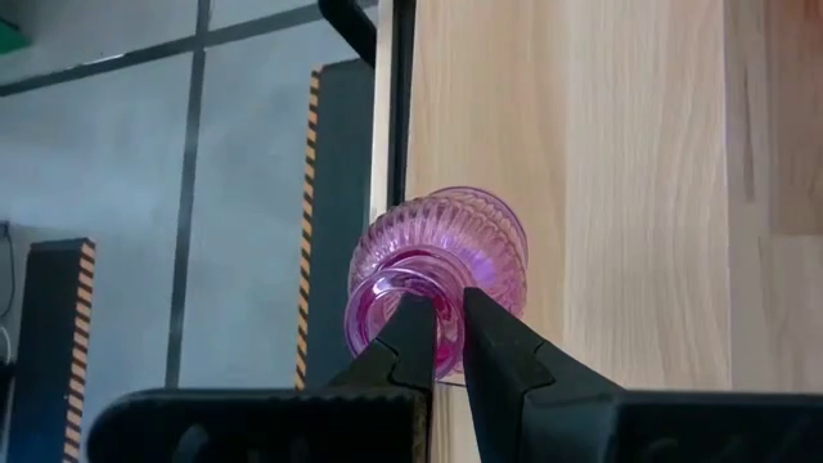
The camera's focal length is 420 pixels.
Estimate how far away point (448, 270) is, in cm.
11.1
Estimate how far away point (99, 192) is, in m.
1.870
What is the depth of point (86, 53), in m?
2.032
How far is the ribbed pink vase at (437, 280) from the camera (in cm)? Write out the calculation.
True span: about 5.3 cm
Edge pixels: (350, 272), (525, 289)
Span in the image = sqrt((525 - 350)^2 + (289 - 272)^2) = 176 px
Distance = focal length * true span / span in the image = 420 * 5.3 / 176 = 12.6 cm
